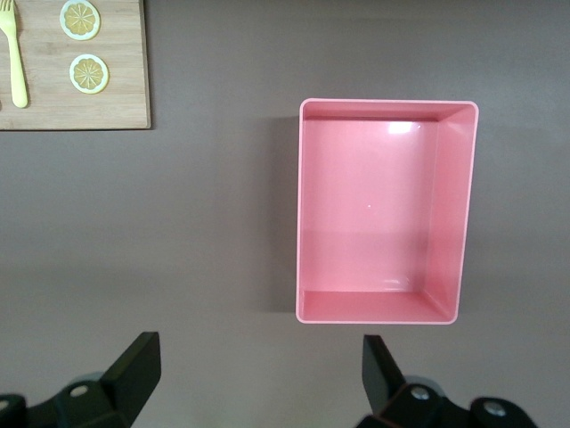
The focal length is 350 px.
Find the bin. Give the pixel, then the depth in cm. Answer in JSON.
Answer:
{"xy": [382, 308], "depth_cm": 55.2}

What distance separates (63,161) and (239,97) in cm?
31.4

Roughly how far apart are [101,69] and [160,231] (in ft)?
0.894

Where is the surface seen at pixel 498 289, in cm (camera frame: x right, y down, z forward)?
(37.6, 13.2, 61.0)

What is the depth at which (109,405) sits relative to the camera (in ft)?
0.343

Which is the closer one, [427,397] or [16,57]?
[427,397]

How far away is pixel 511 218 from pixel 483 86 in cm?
22.8

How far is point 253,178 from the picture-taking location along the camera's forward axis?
57.8 centimetres

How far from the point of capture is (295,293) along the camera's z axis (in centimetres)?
61.0

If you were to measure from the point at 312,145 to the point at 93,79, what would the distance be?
362 millimetres

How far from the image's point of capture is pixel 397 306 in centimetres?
55.7

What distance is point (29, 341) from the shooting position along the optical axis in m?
0.625

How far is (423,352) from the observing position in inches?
24.77

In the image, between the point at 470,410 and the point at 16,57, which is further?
the point at 16,57

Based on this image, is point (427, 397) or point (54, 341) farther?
point (54, 341)

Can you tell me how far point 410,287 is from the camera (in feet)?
1.998

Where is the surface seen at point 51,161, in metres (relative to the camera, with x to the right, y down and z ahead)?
(-0.395, -0.090, 0.572)

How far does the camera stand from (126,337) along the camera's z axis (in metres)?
0.624
